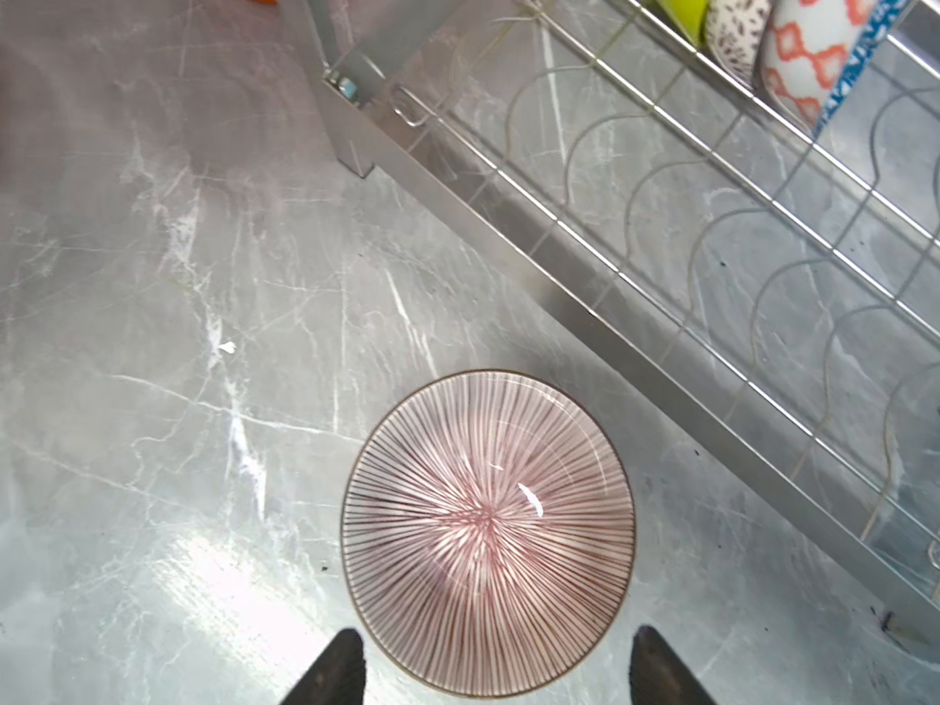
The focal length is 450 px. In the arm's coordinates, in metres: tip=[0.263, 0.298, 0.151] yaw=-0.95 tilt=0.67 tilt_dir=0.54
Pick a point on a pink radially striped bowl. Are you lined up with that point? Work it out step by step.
Pink radially striped bowl: pixel (487, 532)
Where the gripper would land if lowered straight down: (483, 565)
Offset right in the image ≈ 0.003 m
Offset up in the image ≈ 0.014 m
Image right, in the arm's axes = (cos(yaw), sin(yaw)) = (cos(-0.95), sin(-0.95)) = (0.582, -0.813)
Image up, in the arm's axes = (-sin(yaw), cos(yaw)) = (0.813, 0.582)
Move = offset right × image right + offset up × image up = 0.003 × (0.582, -0.813) + 0.014 × (0.813, 0.582) = (0.013, 0.006) m
Goal = tip + move = (0.263, 0.298) + (0.013, 0.006) = (0.276, 0.304) m
Length of the move = √(0.013² + 0.006²) = 0.014 m
Lined up (within 0.02 m)? 0.014 < 0.02, so yes
